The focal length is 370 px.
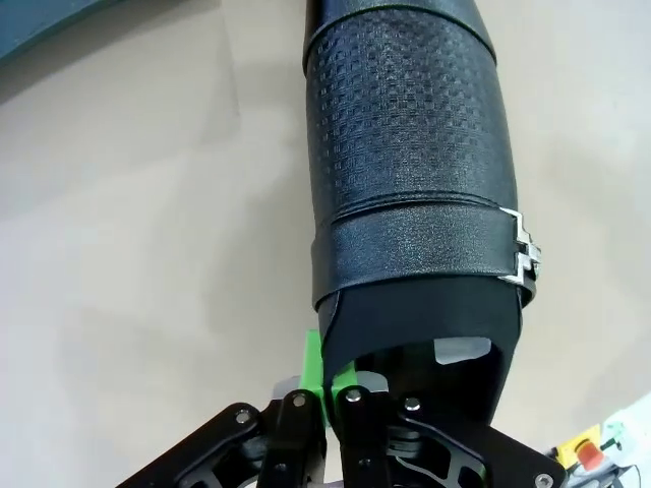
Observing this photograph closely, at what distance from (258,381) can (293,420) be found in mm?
134

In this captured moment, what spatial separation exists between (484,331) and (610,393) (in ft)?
1.005

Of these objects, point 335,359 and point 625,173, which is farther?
point 625,173

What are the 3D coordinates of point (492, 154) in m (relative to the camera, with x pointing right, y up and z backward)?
(0.055, 0.032, -0.113)

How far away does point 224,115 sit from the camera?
0.548ft

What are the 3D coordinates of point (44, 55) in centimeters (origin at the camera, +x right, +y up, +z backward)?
(-16.0, 11.0, -14.2)

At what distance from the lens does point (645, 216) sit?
20.6 cm

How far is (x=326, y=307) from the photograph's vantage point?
0.119 meters

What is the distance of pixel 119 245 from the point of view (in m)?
0.183

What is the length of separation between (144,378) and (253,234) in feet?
0.414

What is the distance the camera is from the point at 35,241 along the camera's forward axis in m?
0.176

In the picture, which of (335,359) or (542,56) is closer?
(335,359)

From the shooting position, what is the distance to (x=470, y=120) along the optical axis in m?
0.112

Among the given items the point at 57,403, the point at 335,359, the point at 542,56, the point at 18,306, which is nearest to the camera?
the point at 335,359

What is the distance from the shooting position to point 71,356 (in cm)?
20.3

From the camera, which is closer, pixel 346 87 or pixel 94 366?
pixel 346 87

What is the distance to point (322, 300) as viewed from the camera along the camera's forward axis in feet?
0.397

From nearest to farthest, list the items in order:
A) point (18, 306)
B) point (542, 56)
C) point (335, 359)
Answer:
1. point (335, 359)
2. point (542, 56)
3. point (18, 306)

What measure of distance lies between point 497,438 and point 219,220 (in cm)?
15.8

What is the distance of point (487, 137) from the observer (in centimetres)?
11.3

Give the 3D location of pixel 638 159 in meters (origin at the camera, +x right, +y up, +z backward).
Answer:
(0.222, 0.065, -0.190)

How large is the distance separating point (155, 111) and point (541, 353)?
0.293 m

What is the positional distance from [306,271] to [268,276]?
0.021m
